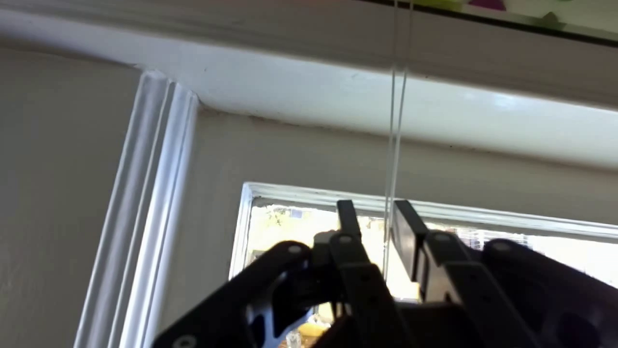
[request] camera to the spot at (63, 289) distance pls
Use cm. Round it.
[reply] 18 cm
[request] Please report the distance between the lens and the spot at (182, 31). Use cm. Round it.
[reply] 18 cm
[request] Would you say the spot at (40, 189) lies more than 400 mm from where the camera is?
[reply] no
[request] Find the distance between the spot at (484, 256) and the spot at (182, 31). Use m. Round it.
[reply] 0.17 m
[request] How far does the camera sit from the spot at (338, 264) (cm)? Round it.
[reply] 11 cm
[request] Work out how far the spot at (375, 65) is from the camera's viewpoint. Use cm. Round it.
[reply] 20 cm
